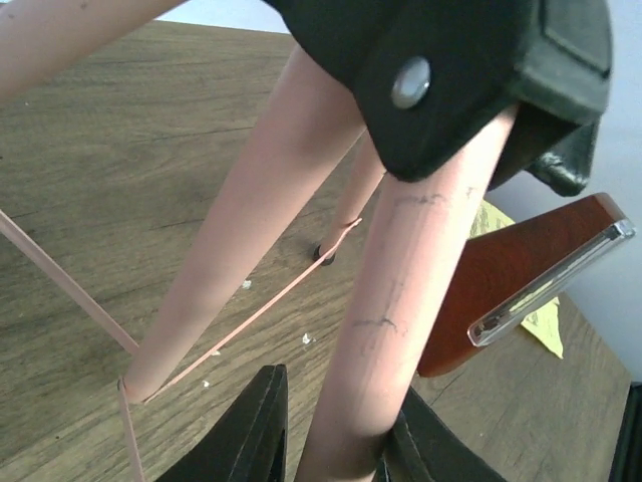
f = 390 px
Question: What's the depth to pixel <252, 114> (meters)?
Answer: 0.443 m

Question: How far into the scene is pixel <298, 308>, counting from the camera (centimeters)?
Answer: 33.7 cm

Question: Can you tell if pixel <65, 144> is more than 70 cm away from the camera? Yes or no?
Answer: no

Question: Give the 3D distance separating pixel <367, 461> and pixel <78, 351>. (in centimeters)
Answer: 23.2 cm

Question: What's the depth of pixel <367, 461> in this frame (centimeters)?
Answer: 6.8 cm

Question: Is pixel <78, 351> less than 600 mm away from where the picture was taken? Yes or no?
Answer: yes

